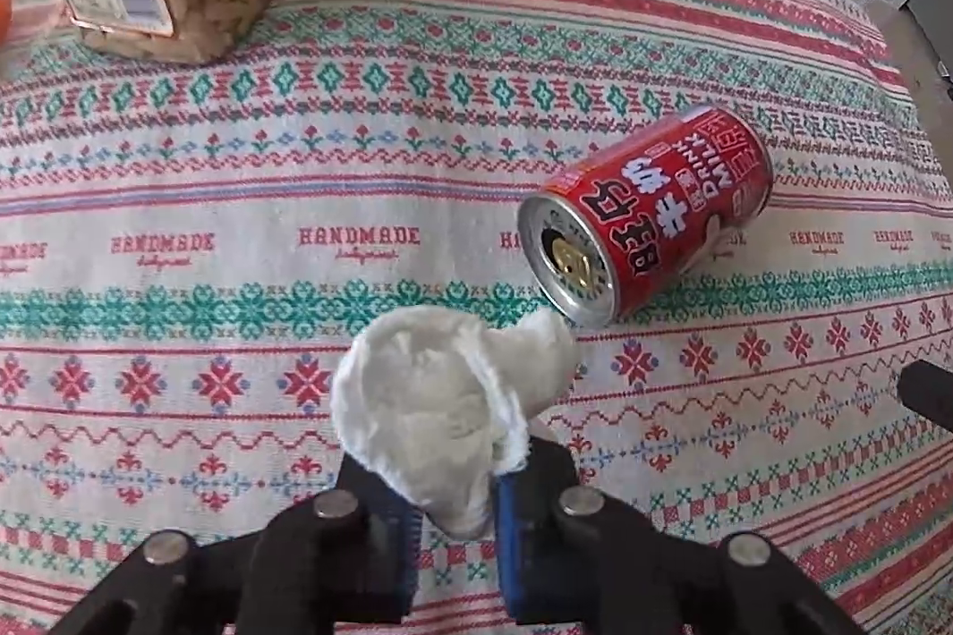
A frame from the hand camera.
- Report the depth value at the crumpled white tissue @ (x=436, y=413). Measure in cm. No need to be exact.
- Around 9cm
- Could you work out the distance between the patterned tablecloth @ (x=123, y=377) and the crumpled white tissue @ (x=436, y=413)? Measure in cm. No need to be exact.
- Around 12cm
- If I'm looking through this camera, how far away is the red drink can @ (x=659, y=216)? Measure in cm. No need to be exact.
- Around 15cm
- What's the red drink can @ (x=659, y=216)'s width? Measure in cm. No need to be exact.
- Around 5cm
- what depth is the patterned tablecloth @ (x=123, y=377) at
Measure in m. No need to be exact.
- Around 0.15m
